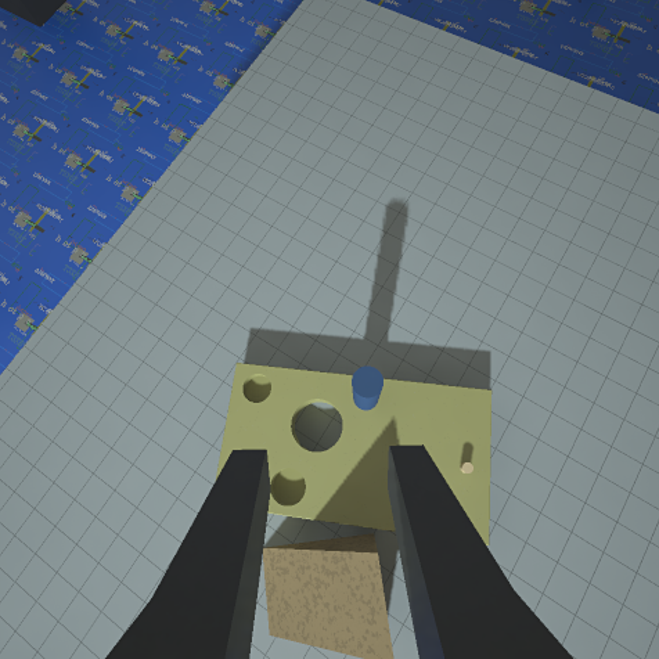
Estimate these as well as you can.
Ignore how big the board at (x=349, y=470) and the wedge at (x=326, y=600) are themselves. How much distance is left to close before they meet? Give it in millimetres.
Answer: About 5 millimetres.
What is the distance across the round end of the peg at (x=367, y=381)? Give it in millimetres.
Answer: About 18 millimetres.
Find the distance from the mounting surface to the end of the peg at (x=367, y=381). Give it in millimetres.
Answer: About 69 millimetres.
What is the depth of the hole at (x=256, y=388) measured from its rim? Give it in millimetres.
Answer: About 9 millimetres.
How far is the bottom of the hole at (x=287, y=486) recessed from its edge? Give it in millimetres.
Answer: About 10 millimetres.
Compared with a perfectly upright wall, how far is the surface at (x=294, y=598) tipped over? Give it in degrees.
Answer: About 50°.
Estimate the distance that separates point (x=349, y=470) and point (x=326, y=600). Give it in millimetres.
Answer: About 77 millimetres.
